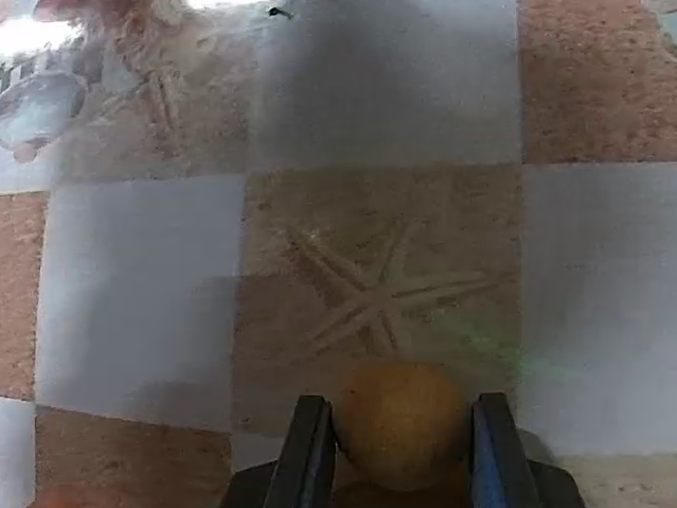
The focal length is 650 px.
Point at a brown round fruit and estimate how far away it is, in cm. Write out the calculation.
Position in the image: (402, 423)
Edge pixels: (399, 360), (399, 492)
Apparent size = 492 - 360 = 132 px
Actual size ≈ 2.4 cm
Depth = focal length × actual size / apparent size = 650 × 2.4 / 132 = 11.8 cm
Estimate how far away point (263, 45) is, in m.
0.16
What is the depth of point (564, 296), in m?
0.14
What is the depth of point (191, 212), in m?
0.16
